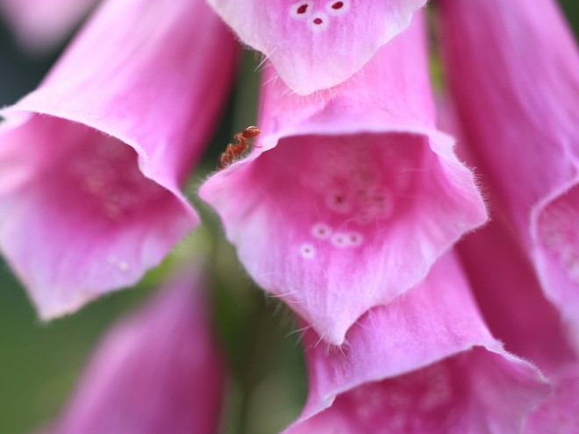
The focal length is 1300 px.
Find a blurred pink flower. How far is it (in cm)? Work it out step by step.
Position in the image: (419, 368)
Edge pixels: (311, 379), (527, 363)
Apparent span = sqrt((527 - 311)^2 + (379 - 363)^2) = 217 px
Physical span ≈ 2.2 cm
Depth = focal length * physical span / apparent span = 1300 * 2.2 / 217 = 13.2 cm
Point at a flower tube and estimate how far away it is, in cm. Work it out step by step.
Position in the image: (346, 190)
Edge pixels: (281, 298), (423, 24)
Apparent span = sqrt((423 - 281)^2 + (298 - 24)^2) = 309 px
Physical span ≈ 3.0 cm
Depth = focal length * physical span / apparent span = 1300 * 3.0 / 309 = 12.6 cm
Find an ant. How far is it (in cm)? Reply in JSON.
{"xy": [238, 146], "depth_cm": 12.9}
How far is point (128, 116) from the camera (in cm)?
13.5
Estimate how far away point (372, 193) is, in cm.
13.1
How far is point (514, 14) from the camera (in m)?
0.143
